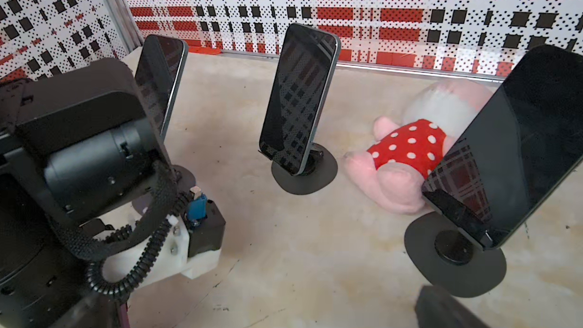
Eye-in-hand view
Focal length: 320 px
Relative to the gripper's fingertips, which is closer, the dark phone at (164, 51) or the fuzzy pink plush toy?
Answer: The fuzzy pink plush toy
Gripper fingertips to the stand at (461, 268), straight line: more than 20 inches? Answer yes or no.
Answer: No
